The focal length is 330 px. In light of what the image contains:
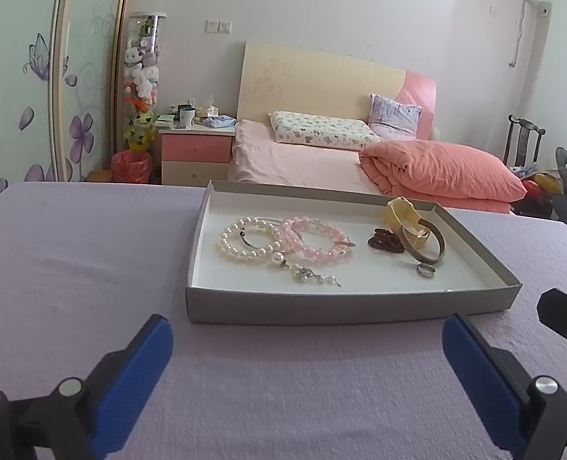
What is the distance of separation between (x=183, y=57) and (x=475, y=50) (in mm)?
2351

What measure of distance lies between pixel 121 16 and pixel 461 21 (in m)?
2.584

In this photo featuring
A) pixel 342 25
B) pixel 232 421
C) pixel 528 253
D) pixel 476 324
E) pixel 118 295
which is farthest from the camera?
pixel 342 25

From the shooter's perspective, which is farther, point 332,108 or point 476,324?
point 332,108

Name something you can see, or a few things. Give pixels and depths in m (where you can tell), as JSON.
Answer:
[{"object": "metal bangle", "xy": [429, 247]}, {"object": "white pearl bracelet", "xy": [242, 242]}, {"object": "small silver charm", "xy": [313, 276], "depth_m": 0.310}, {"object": "yellow watch", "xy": [404, 214]}, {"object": "pink bead bracelet", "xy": [317, 242]}, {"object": "dark red bead bracelet", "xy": [383, 242]}]

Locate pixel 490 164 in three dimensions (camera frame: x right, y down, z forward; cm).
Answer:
(94.9, -30.3, 127.3)

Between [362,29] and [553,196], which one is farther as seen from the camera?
[362,29]

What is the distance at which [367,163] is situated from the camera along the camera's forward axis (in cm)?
159.5

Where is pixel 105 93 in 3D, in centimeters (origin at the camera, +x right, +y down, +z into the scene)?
(-115.9, -86.7, 175.4)

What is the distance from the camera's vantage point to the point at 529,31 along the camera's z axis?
6.750ft

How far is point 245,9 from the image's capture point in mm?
1810

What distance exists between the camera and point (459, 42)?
6.875 ft

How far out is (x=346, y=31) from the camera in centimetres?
197.8

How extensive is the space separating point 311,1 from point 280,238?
217.4cm

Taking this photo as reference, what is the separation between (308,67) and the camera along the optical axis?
79.52 inches

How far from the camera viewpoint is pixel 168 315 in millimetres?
242

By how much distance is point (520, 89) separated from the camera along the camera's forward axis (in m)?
2.370

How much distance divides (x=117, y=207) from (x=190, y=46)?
195.7 centimetres
